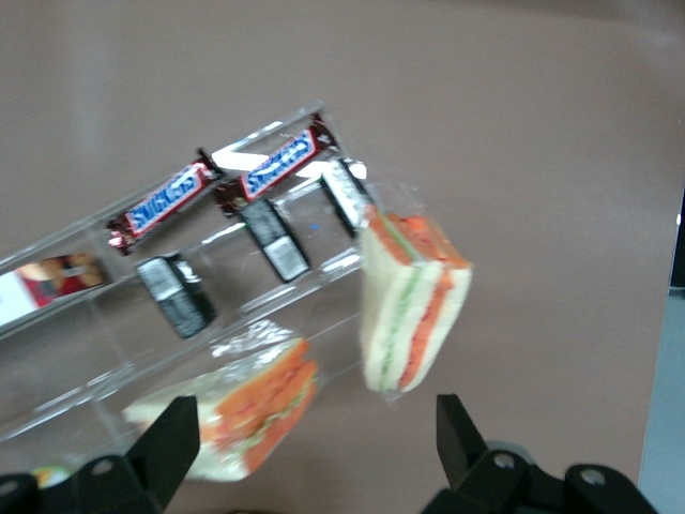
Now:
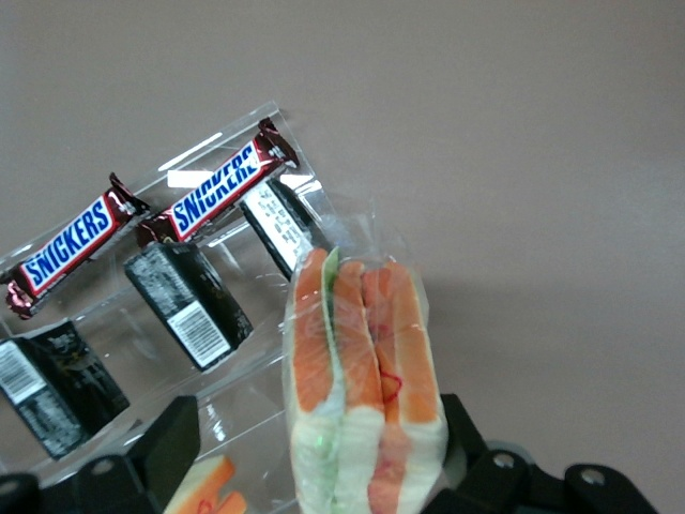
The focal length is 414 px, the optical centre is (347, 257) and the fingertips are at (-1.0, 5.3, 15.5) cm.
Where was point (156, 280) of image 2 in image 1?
[260, 221]
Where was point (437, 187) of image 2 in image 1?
[438, 171]
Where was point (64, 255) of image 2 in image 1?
[159, 207]
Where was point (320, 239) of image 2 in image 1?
[370, 199]
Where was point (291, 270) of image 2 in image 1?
[351, 218]
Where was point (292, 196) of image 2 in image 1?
[349, 170]
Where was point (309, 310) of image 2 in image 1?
[383, 231]
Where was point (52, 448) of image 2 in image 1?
[183, 331]
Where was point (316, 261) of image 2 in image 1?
[374, 211]
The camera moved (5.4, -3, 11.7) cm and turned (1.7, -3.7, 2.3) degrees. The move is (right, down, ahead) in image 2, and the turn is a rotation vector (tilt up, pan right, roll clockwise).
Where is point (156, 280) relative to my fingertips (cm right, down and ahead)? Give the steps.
In image 1: (260, 221)
Lens distortion: small
Corrected for the turn = (260, 221) rotated by (-1.7, 3.7, -2.3) degrees = (287, 237)
Shift in x = 287 − 156 = 131 px
Pixels from centre = 287 − 347 = -60 px
Depth = (focal length × move right − pixels from centre × move ahead) / shift = (414 × 5.4 − (-60) × 11.7) / 131 = (2235.6 − (-702)) / 131 = 2937.6 / 131 = 22.4 cm
Right of the camera = (x − centre x) × depth / focal length = (156 − 347) × 22.4 / 414 = -10.3 cm
Down from the camera = (y − centre y) × depth / focal length = (280 − 257) × 22.4 / 414 = 1.2 cm
Offset = (right, down, depth) − fingertips = (-10.3, 1.2, 22.4) − (-1.0, 5.3, 15.5) = (-9.3, -4.1, 6.9) cm
Between the fingers? no
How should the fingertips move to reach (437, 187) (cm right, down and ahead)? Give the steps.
In image 1: (438, 171)
Lens distortion: small
Corrected for the turn = (438, 171) rotated by (-1.7, 3.7, -2.3) degrees = (462, 178)
Shift in x = 462 − 437 = 25 px
Pixels from centre = 462 − 347 = 115 px
Depth = (focal length × move right − pixels from centre × move ahead) / shift = (414 × 5.4 − 115 × 11.7) / 25 = (2235.6 − 1345.5) / 25 = 890.1 / 25 = 35.6 cm
Right of the camera = (x − centre x) × depth / focal length = (437 − 347) × 35.6 / 414 = 7.7 cm
Down from the camera = (y − centre y) × depth / focal length = (187 − 257) × 35.6 / 414 = -6.0 cm
Offset = (right, down, depth) − fingertips = (7.7, -6.0, 35.6) − (-1.0, 5.3, 15.5) = (8.7, -11.3, 20.1) cm
Between the fingers? no
